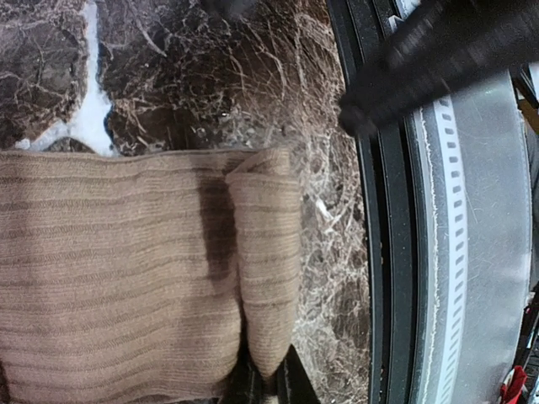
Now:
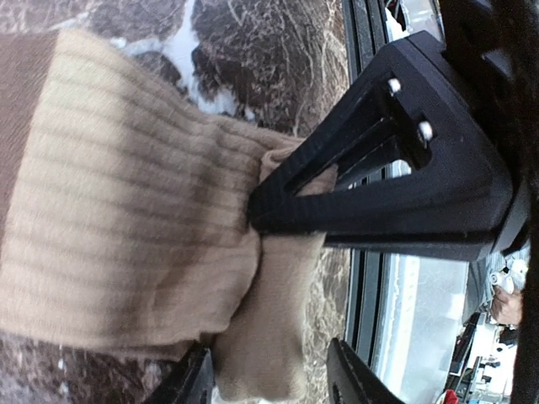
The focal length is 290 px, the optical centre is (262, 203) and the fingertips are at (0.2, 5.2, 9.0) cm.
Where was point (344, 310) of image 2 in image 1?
[368, 343]
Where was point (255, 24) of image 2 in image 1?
[186, 46]
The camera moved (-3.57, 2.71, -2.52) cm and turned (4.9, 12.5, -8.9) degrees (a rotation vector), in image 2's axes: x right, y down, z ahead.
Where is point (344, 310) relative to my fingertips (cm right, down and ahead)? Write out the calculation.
In image 1: (368, 343)
Lens distortion: too large to triangulate
Depth ≈ 16.0 cm
Right of the camera ≈ 4.9 cm
Down from the camera ≈ 6.4 cm
Offset = (right, down, depth) - fingertips = (4.9, 6.4, 16.0) - (0.2, 5.2, 9.0) = (4.7, 1.2, 7.0) cm
Would closing now pinch that exact spot? no
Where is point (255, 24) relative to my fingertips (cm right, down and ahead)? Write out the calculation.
In image 1: (186, 46)
Lens distortion: large, but it mostly cancels out here
Corrected for the turn = (186, 46) rotated by (-4.9, -12.5, 8.9) degrees = (144, 52)
Disparity in x = 144 - 255 = -111 px
Pixels from centre = 144 - 262 = -118 px
Depth = (focal length × move right - pixels from centre × move ahead) / disparity = (290 × (-3.57) - (-118) × (-2.52)) / (-111) = (-1035.3 - 297.36) / (-111) = -1332.66 / (-111) = 12.0 cm
Right of the camera ≈ -0.3 cm
Down from the camera ≈ -8.5 cm
Offset = (right, down, depth) - fingertips = (-0.3, -8.5, 12.0) - (0.2, 5.2, 9.0) = (-0.5, -13.7, 3.0) cm
Would closing now pinch that exact spot? no
